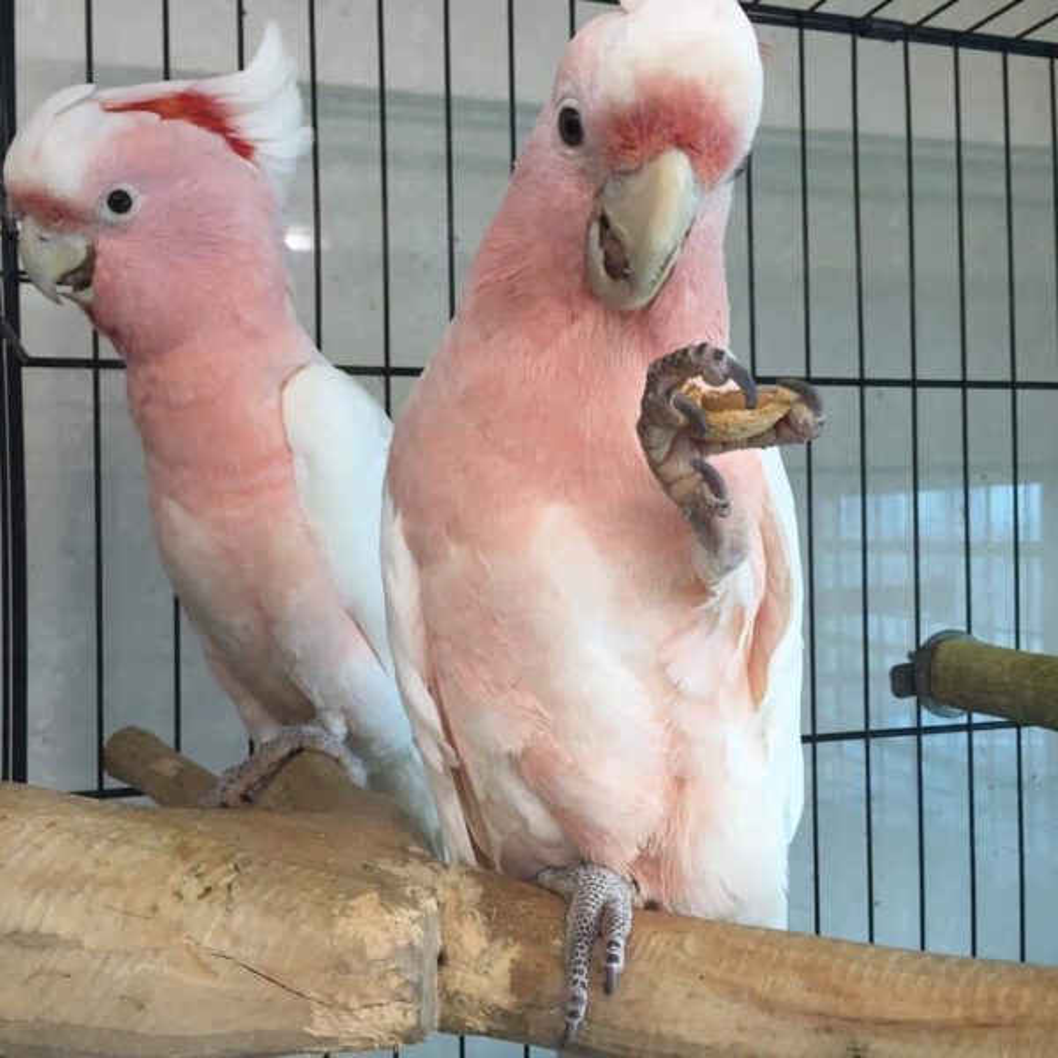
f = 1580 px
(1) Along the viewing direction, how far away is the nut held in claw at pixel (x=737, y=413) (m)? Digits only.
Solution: 0.421
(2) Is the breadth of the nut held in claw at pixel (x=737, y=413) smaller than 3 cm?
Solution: yes
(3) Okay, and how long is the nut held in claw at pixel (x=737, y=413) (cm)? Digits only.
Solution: 3.2
